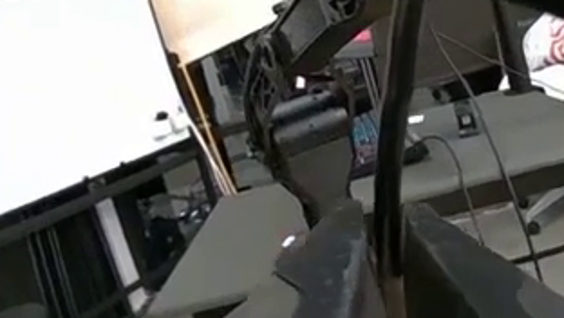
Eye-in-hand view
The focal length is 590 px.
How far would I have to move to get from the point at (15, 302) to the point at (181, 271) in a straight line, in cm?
184.8 cm

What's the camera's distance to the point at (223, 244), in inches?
42.9 in

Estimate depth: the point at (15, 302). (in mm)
2570 mm

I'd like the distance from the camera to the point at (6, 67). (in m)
2.550 m

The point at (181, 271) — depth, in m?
1.028 m

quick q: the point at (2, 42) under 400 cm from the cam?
yes

